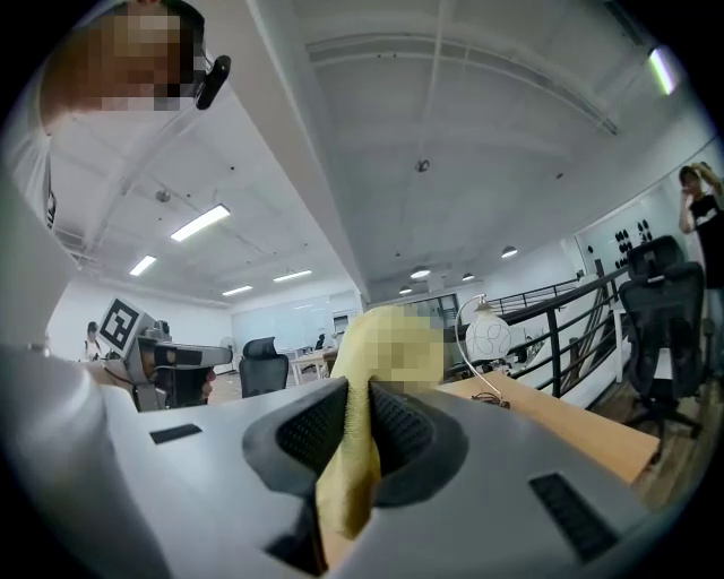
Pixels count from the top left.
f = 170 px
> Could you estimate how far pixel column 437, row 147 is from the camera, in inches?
82.4
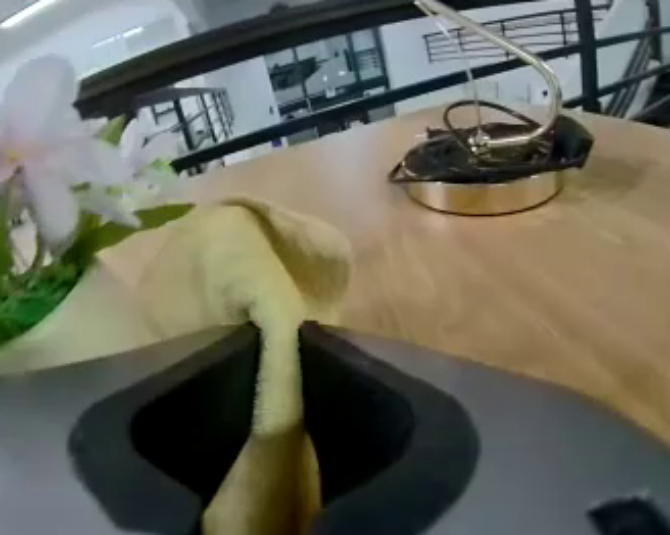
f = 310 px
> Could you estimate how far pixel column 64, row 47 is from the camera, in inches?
110.9
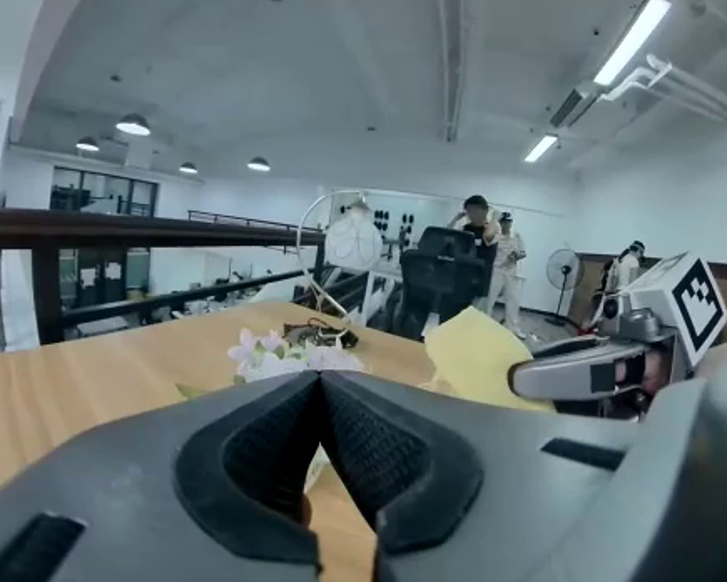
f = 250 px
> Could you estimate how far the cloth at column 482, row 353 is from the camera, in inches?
7.7
